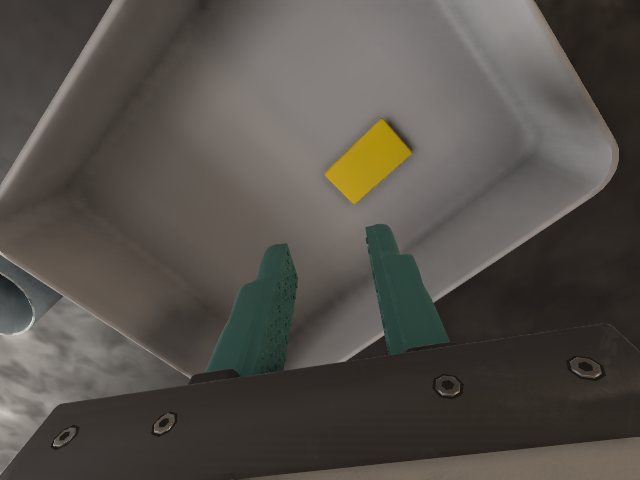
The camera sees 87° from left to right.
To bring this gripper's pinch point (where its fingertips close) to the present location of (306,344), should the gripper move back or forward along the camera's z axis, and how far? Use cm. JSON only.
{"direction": "forward", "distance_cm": 9.9}

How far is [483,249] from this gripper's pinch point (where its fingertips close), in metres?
0.089

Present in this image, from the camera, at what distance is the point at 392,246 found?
0.126 metres

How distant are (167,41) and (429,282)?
19.8 centimetres

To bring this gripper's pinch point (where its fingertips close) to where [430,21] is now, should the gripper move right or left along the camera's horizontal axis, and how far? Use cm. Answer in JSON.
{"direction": "right", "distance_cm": 5.5}

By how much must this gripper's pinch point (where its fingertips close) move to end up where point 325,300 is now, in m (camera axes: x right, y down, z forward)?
(0.000, 0.042, 0.115)

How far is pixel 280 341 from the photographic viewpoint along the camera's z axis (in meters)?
0.113

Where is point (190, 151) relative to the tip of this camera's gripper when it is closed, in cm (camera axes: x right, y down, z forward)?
(-8.8, -6.3, 6.6)

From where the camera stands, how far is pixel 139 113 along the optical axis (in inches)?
8.24

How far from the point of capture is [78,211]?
0.768 feet

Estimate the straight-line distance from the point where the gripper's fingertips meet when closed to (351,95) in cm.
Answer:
10.5

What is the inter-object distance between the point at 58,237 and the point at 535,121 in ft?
0.967

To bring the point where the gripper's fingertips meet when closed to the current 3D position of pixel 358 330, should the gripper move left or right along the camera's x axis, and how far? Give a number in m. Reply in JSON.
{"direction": "right", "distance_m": 0.020}

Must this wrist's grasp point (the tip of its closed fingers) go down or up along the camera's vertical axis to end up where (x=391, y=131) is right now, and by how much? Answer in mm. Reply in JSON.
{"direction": "up", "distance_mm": 72}

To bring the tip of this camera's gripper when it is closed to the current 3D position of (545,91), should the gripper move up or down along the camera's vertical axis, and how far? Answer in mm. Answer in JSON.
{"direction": "up", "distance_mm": 76}

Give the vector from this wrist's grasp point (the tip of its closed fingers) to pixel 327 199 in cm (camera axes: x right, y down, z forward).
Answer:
(0.0, -3.4, 7.8)

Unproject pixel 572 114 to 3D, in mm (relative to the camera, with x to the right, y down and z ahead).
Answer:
(115, -57, 153)

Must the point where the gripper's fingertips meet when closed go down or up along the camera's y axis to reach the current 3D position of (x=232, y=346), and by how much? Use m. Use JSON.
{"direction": "down", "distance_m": 0.024}

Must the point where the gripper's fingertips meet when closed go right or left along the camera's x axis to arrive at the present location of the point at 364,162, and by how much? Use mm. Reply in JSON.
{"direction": "right", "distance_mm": 24}

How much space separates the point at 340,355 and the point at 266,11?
0.203 metres
